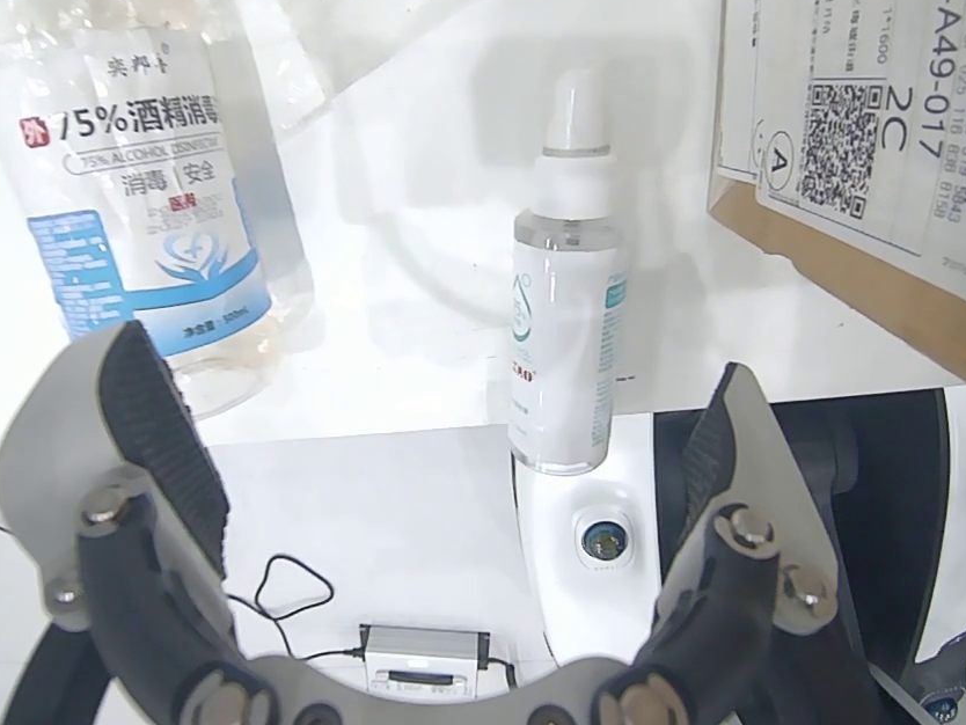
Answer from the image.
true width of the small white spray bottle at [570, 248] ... 36 mm
